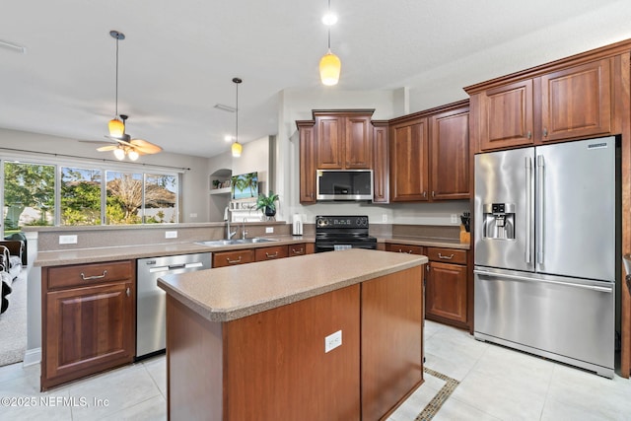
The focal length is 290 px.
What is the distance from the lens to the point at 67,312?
1.92m

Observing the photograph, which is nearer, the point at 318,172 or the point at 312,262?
the point at 312,262

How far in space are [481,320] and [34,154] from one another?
8.52 meters

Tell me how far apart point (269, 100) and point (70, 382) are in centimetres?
394

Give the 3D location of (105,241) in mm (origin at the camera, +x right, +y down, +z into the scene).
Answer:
(-1860, 270, 2523)

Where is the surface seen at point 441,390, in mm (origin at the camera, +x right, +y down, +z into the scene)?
(834, 1198, 1896)

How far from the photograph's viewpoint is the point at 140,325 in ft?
7.25

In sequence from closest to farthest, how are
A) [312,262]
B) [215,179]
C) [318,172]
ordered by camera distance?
[312,262]
[318,172]
[215,179]

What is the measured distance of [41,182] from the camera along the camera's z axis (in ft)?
20.4

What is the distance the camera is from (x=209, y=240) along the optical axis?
325cm

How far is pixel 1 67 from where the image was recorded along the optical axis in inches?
134

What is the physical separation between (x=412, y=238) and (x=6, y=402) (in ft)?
12.5

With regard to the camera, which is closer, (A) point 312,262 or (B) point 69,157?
(A) point 312,262

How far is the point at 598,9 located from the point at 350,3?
7.20ft

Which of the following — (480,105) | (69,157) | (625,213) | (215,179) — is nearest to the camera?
(625,213)

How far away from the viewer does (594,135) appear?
6.95ft

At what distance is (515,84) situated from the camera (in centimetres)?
247

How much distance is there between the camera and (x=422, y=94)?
12.6 feet

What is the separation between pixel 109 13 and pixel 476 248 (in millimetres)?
3920

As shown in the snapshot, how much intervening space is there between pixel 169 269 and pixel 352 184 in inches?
92.7

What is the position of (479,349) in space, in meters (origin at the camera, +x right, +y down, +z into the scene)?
(1.43, 1.21, 2.49)

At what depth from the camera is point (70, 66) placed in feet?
11.1

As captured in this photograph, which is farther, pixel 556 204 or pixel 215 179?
pixel 215 179
